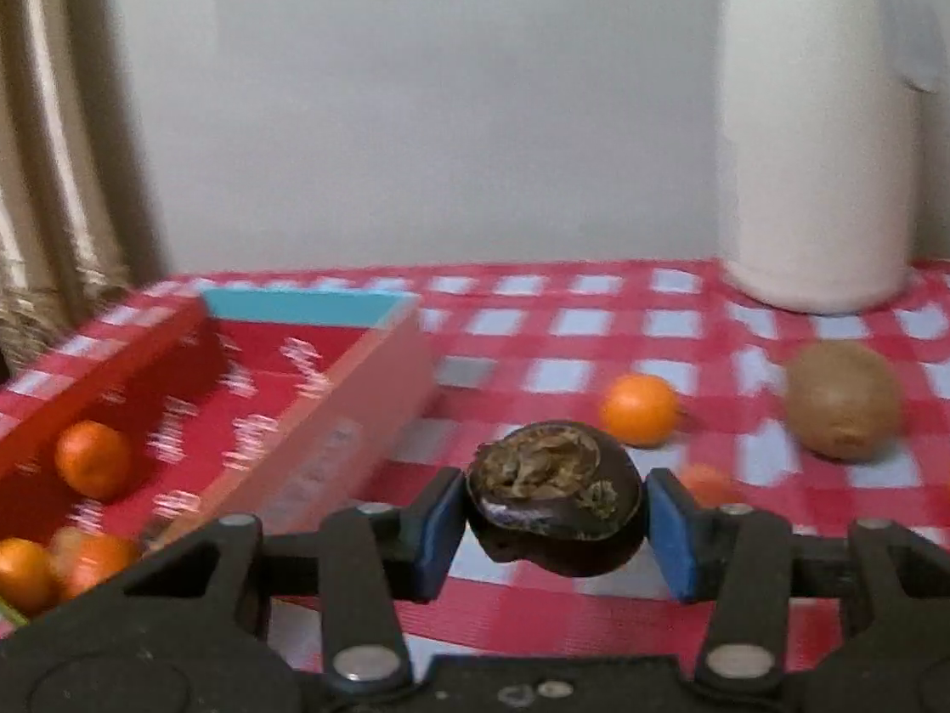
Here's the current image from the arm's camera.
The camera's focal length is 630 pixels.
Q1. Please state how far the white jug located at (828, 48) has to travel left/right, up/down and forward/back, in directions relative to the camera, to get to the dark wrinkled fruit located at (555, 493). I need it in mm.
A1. left by 142, then down by 178, then back by 166

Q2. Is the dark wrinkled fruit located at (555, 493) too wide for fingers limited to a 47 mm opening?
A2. no

